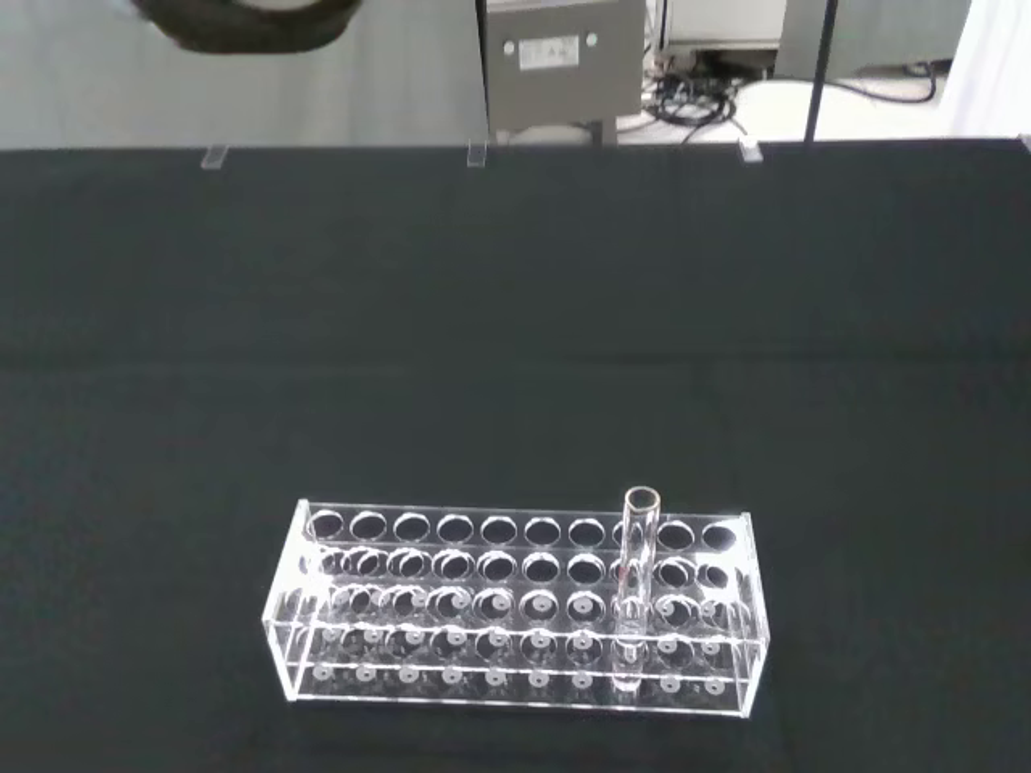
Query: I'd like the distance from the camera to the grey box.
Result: 74.7 inches
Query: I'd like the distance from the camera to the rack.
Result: 20.0 inches
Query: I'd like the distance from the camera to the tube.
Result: 18.7 inches
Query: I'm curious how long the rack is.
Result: 9.7 inches
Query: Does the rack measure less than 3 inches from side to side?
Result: No
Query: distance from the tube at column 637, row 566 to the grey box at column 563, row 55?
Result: 62.9 inches
